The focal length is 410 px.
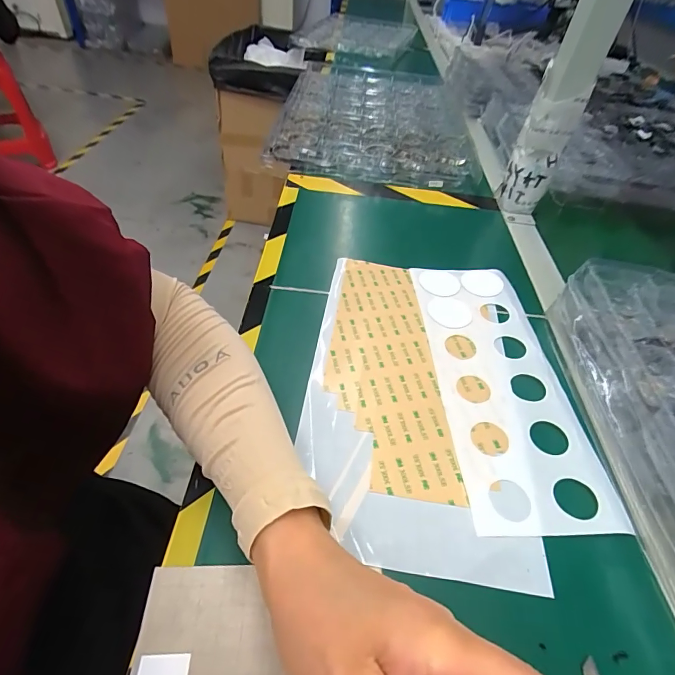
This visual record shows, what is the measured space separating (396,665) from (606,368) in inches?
10.95

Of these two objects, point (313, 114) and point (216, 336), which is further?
point (313, 114)

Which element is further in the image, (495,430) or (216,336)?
(495,430)

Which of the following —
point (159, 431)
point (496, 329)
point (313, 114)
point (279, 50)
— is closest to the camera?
point (496, 329)

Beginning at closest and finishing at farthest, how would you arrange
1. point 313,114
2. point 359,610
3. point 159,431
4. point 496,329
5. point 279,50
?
point 359,610 → point 496,329 → point 313,114 → point 159,431 → point 279,50

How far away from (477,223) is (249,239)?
1389 millimetres

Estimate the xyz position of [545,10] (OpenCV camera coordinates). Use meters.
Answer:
(0.811, -1.276, 1.585)

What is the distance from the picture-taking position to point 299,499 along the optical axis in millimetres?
200

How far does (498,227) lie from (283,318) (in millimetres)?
350

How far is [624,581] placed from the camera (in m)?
0.25

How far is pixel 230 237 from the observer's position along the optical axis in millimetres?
1811

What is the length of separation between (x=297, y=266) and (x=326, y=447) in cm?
20.9

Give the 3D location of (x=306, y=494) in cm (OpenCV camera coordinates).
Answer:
(-1.5, 7.9, 20.5)

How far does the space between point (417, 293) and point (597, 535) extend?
0.25 meters

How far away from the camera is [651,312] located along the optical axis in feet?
1.24

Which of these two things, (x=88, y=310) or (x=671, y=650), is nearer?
(x=88, y=310)

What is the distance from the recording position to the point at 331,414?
0.31 m

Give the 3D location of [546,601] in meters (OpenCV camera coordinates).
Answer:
(0.123, 0.154, 0.238)

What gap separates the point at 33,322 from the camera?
0.647 feet

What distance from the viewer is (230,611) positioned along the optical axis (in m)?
0.22

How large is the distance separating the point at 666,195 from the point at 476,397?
543 mm

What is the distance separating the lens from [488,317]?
1.351 feet

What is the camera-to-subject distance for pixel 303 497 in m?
0.20
